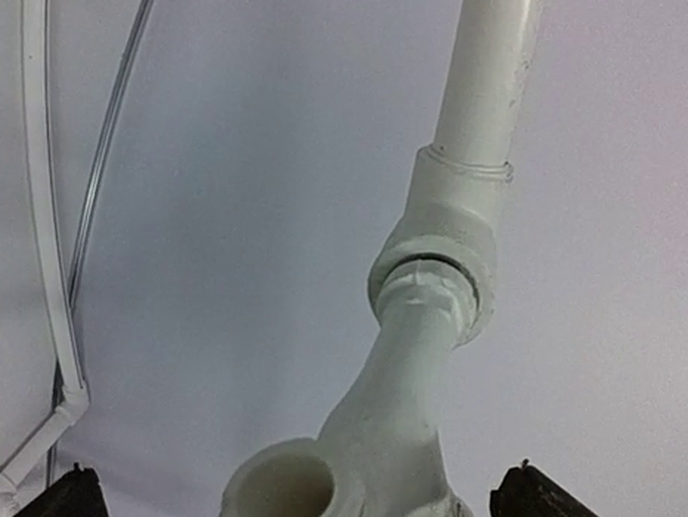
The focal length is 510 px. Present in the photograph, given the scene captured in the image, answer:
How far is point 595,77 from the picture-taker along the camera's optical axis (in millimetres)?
552

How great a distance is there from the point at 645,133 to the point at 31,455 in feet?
2.809

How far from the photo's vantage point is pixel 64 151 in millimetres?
499

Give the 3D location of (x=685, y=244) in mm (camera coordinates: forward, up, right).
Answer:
(543, 15, 430)

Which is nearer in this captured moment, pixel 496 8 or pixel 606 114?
pixel 496 8

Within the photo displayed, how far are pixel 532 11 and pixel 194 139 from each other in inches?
20.82

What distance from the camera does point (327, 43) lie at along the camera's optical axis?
22.85 inches

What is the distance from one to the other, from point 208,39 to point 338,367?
439 mm

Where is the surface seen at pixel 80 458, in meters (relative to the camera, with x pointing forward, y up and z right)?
(0.628, -0.294, -0.375)

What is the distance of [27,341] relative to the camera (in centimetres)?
50.1

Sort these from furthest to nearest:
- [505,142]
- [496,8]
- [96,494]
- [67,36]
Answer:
[67,36] > [505,142] > [496,8] > [96,494]

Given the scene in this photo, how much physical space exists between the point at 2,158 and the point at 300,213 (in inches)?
13.14

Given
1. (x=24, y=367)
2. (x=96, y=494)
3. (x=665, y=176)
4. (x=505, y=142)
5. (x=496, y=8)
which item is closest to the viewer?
(x=96, y=494)

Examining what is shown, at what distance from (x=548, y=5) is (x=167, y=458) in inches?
30.21

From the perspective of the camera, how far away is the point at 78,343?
62.1cm

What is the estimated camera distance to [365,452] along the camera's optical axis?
90mm

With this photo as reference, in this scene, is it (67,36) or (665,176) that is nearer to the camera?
(67,36)

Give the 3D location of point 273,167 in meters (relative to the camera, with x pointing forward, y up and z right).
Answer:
(0.590, 0.107, -0.082)

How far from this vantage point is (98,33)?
0.494m

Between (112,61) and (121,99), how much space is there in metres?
0.064

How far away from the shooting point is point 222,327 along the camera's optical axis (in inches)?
23.68

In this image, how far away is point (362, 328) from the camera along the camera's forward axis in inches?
23.06
